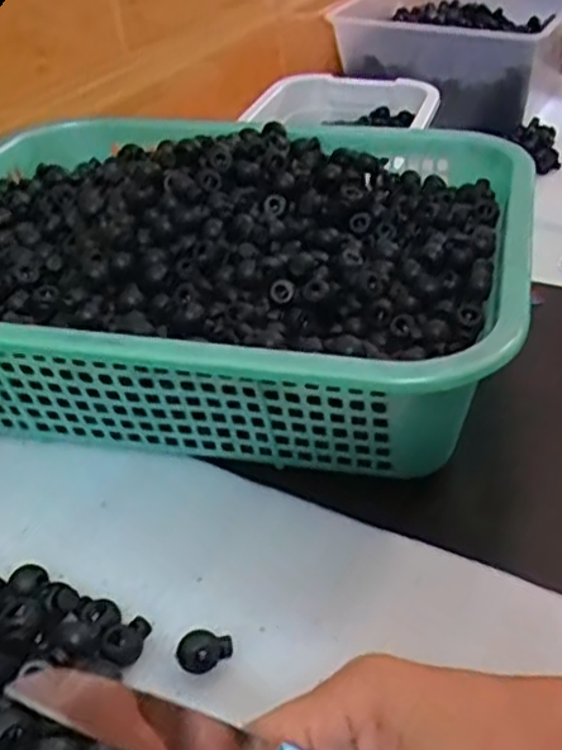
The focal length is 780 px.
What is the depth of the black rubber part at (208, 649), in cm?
33.1
